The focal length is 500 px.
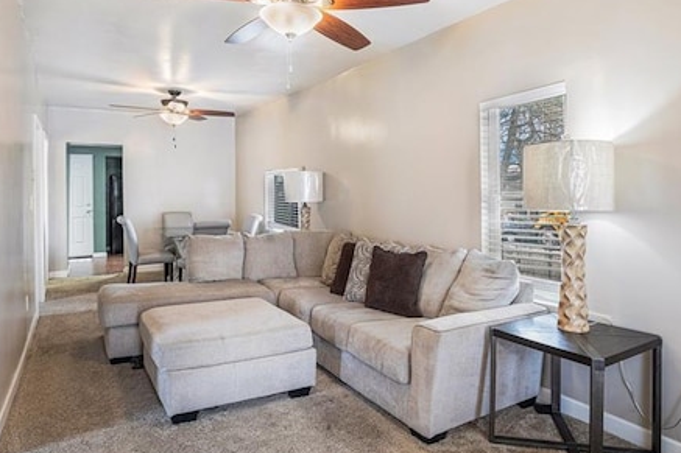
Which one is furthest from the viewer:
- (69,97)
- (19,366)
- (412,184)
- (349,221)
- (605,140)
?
(69,97)

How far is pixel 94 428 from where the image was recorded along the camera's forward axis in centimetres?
280

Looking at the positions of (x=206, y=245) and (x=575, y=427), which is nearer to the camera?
(x=575, y=427)

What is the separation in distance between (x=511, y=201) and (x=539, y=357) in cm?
100

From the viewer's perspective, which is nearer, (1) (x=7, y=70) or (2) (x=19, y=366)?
(1) (x=7, y=70)

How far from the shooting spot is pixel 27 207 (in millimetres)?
4063

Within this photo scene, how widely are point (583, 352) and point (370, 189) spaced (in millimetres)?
2879

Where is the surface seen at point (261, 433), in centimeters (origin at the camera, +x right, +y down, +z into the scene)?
(-41, 108, 273)

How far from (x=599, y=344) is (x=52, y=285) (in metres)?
6.60

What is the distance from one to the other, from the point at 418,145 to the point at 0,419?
3.26 m

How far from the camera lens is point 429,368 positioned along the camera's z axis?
255 centimetres

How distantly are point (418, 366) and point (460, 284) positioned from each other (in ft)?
2.58

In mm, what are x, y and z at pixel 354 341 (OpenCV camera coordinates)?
(88, 691, 3090)

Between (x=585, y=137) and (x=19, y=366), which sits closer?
(x=585, y=137)

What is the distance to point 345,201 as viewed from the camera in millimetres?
5308

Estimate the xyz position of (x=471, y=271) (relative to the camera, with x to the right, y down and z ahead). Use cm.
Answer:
(83, 28, 316)

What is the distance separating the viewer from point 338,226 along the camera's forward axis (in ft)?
17.9

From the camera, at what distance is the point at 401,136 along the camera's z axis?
431 centimetres

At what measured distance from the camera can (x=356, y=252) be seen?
409 centimetres

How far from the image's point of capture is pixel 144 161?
8003 mm

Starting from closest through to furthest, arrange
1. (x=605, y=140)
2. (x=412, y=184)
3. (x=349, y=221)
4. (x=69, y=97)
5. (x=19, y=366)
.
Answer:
1. (x=605, y=140)
2. (x=19, y=366)
3. (x=412, y=184)
4. (x=349, y=221)
5. (x=69, y=97)

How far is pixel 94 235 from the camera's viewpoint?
9354mm

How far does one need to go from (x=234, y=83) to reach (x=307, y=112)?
0.93 meters
